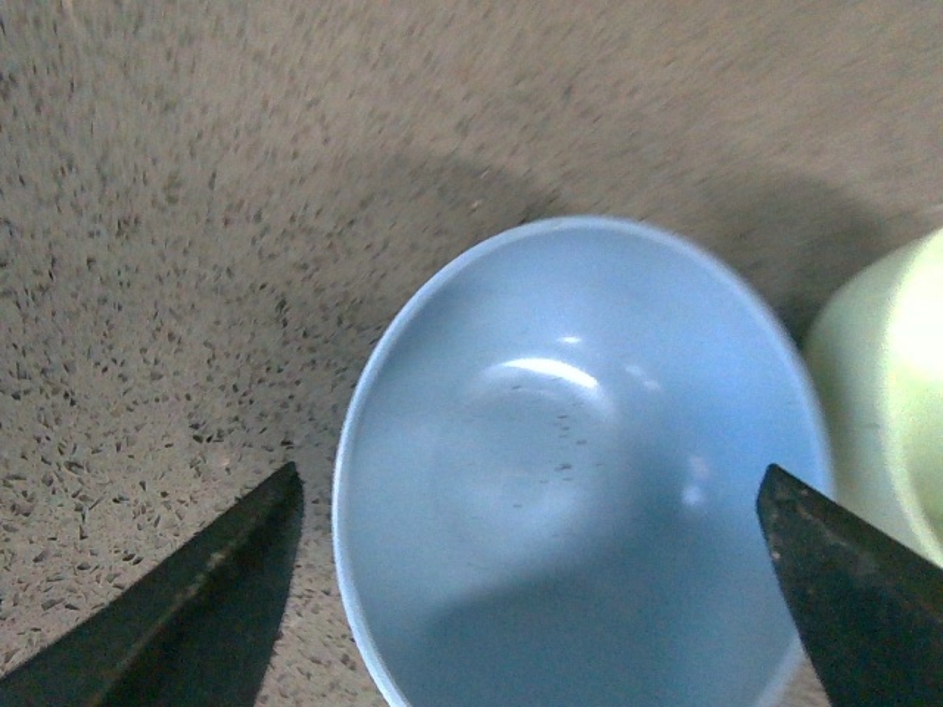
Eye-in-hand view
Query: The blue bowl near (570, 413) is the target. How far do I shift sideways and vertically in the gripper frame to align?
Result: right 0.9 inches and down 1.5 inches
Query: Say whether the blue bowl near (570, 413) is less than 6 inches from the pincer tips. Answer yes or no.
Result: yes
